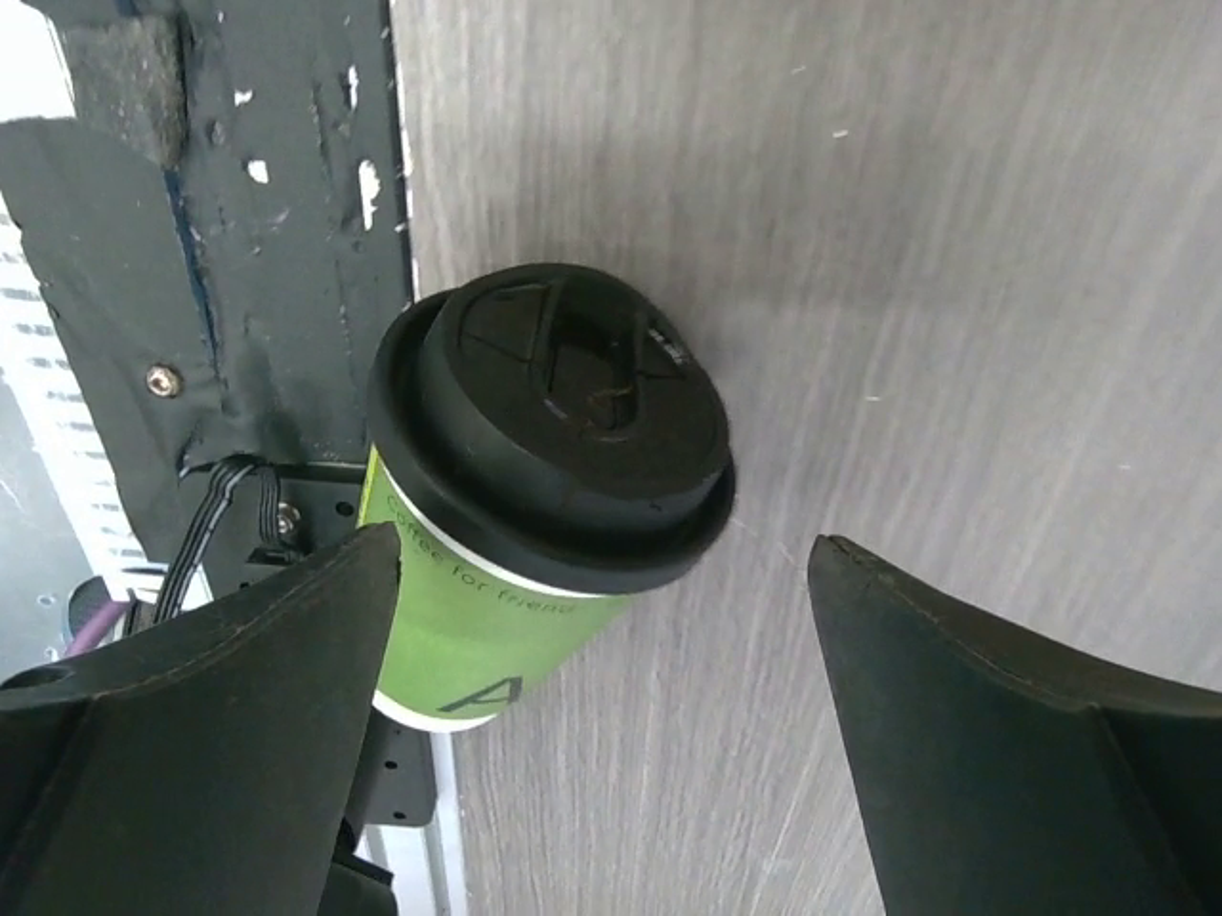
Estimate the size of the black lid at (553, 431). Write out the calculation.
Actual size ~ 7.5 cm
Edges: (456, 291), (660, 584)
Size in pixels = sqrt((660 - 456)**2 + (584 - 291)**2) = 357 px
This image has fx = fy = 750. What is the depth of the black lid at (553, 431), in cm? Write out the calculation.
Depth = focal length * actual size / size in pixels = 750 * 7.5 / 357 = 15.8 cm
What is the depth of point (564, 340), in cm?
16.8
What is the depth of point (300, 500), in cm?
24.7
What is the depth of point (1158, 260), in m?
0.193
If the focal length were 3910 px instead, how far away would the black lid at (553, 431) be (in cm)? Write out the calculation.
Depth = focal length * actual size / size in pixels = 3910 * 7.5 / 357 = 82.1 cm
